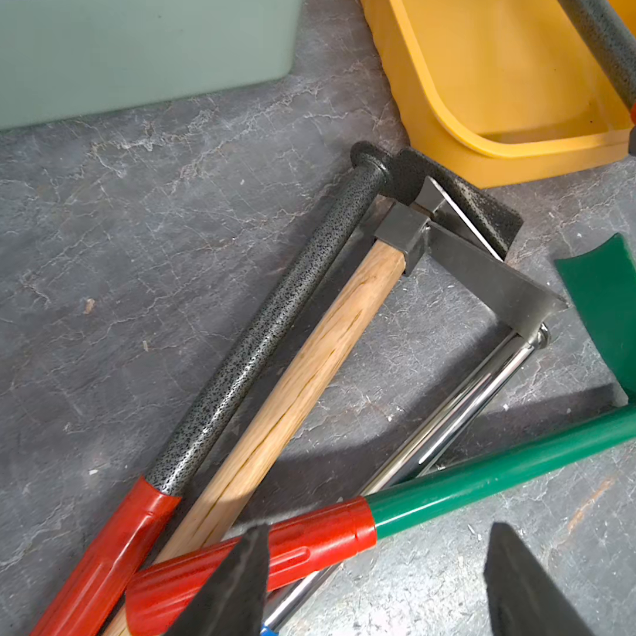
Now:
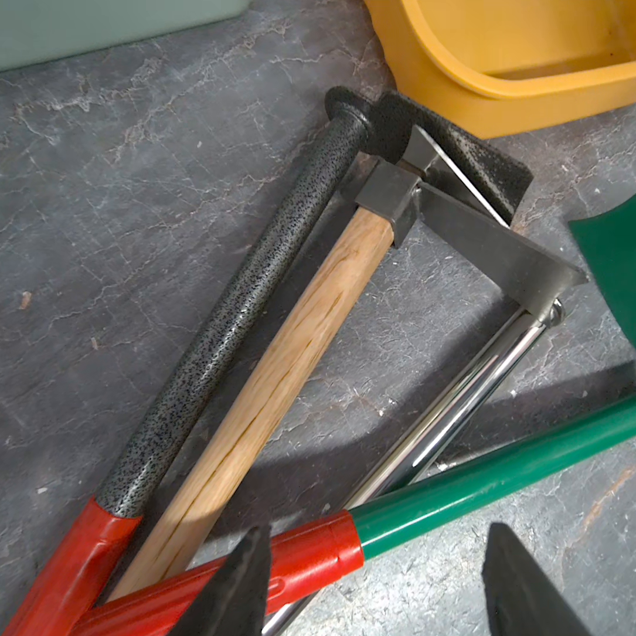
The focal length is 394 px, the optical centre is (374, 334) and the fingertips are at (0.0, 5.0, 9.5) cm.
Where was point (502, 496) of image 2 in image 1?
[496, 492]
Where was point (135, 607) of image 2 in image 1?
[182, 566]
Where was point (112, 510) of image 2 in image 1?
[159, 488]
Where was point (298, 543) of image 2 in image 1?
[322, 520]
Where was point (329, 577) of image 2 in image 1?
[347, 552]
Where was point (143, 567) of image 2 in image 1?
[183, 539]
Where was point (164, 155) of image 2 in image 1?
[212, 189]
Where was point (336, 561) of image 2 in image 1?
[354, 537]
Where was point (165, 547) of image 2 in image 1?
[202, 524]
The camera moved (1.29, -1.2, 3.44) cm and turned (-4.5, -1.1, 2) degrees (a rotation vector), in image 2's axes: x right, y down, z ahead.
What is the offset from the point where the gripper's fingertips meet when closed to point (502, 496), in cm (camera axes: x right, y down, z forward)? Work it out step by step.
In image 1: (496, 492)
Lens distortion: small
With the camera's turn undone = (496, 492) rotated by (4.5, 1.1, -2) degrees = (506, 454)
Disparity in y = 454 - 496 = -42 px
Pixels from centre = 454 - 334 = 120 px
Depth = (focal length × move down - pixels from centre × move ahead) / disparity = (394 × (-1.2) - 120 × 3.44) / (-42) = (-472.8 - 412.8) / (-42) = -885.6 / (-42) = 21.1 cm
Right of the camera ≈ 6.9 cm
Down from the camera ≈ 8.1 cm
From the fingertips = (right, down, depth) - fingertips = (6.9, 8.1, 21.1) - (0.0, 5.0, 9.5) = (6.9, 3.1, 11.6) cm
Is that point where the fingertips would close? no
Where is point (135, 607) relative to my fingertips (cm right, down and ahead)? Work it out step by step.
In image 1: (182, 566)
Lens distortion: small
With the camera's turn undone = (182, 566) rotated by (4.5, 1.1, -2) degrees = (206, 530)
Disparity in y = 530 - 607 = -77 px
Pixels from centre = 530 - 334 = 196 px
Depth = (focal length × move down - pixels from centre × move ahead) / disparity = (394 × (-1.2) - 196 × 3.44) / (-77) = (-472.8 - 674.24) / (-77) = -1147.04 / (-77) = 14.9 cm
Right of the camera ≈ -9.1 cm
Down from the camera ≈ 9.7 cm
From the fingertips = (right, down, depth) - fingertips = (-9.1, 9.7, 14.9) - (0.0, 5.0, 9.5) = (-9.1, 4.7, 5.4) cm
Is that point where the fingertips would close? no
